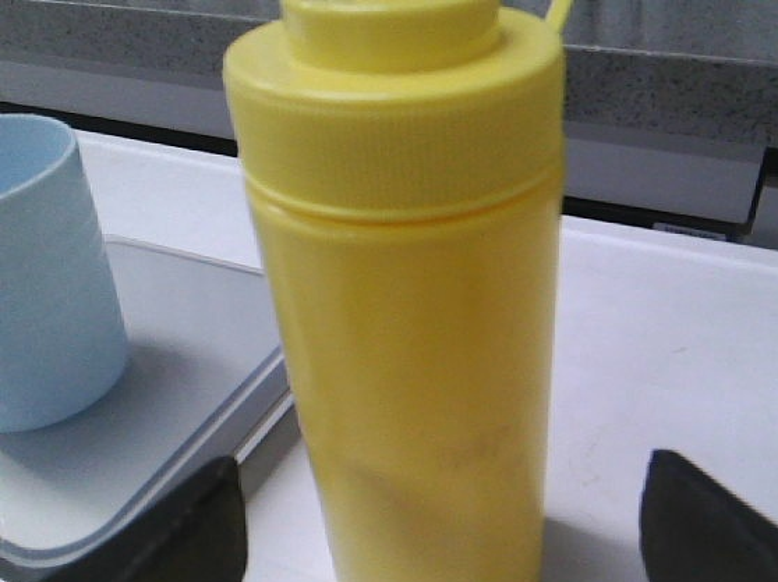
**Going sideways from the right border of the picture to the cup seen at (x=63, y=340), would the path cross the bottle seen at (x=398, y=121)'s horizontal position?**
Yes.

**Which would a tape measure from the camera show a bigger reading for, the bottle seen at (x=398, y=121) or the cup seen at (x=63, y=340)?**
The cup.

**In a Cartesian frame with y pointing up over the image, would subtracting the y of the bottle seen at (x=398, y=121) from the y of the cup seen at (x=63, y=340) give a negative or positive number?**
Negative.

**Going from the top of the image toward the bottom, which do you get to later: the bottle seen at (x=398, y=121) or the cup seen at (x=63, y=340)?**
The cup.

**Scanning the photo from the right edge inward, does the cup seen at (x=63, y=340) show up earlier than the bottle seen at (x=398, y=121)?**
No.

